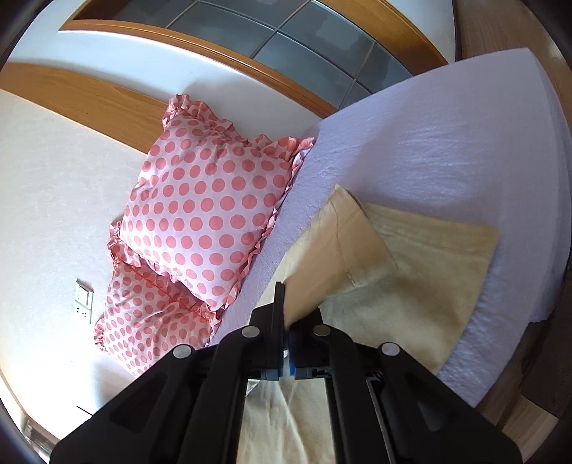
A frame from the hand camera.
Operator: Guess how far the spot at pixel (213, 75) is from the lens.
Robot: 523mm
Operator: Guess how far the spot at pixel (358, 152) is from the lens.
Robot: 258mm
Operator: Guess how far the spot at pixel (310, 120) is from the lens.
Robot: 643mm
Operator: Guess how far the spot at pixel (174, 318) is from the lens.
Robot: 545mm
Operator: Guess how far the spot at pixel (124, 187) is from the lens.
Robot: 524mm
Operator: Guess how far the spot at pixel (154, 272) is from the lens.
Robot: 570mm
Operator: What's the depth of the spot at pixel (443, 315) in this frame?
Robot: 90mm
